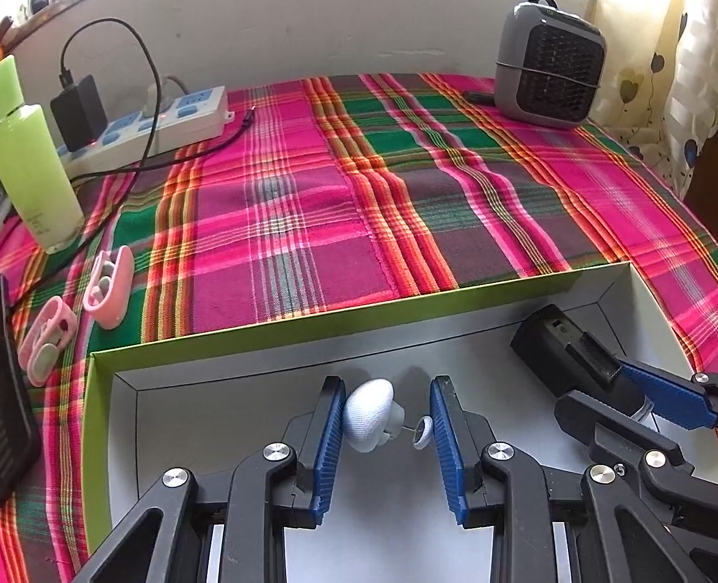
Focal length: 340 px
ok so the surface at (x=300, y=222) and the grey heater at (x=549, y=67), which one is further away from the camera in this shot the grey heater at (x=549, y=67)
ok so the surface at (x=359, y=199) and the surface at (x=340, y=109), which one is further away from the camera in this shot the surface at (x=340, y=109)
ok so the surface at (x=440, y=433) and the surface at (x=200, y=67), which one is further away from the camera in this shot the surface at (x=200, y=67)
